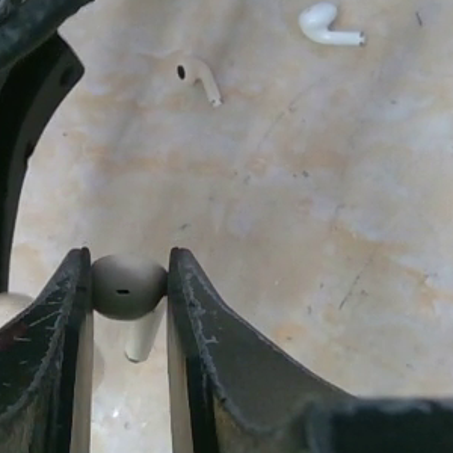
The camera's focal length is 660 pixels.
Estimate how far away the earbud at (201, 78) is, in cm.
33.0
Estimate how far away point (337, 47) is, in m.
0.30
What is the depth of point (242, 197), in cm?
31.0
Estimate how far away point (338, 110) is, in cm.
29.7
